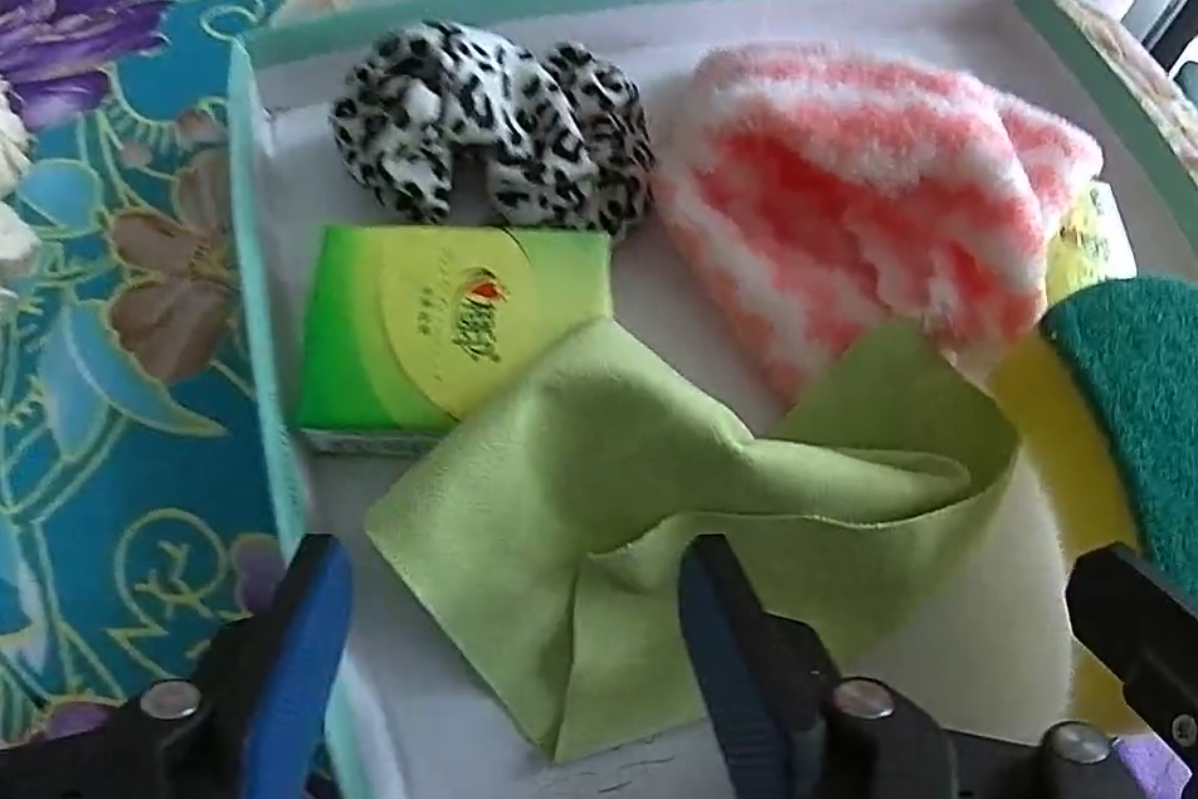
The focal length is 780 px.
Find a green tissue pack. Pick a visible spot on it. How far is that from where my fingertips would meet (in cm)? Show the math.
Where the fingertips would meet: pixel (507, 558), depth ≈ 13.1 cm
Green tissue pack: pixel (451, 335), depth ≈ 15.4 cm
Ahead = object depth - fingertip depth = 15.4 - 13.1 = 2.3 cm
Right of the fingertips ≈ -1.1 cm
Down from the fingertips ≈ -3.9 cm
Total distance = √(ahead² + right² + down²) = √(2.3² + (-1.1)² + (-3.9)²) = 4.7 cm
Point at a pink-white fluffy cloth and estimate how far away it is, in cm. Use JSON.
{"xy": [863, 206], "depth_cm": 16.1}
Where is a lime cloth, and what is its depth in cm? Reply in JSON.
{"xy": [677, 511], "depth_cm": 13.9}
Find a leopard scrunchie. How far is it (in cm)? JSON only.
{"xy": [498, 132], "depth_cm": 16.4}
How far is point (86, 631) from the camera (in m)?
0.146
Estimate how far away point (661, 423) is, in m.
0.134
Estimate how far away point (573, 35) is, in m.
0.216
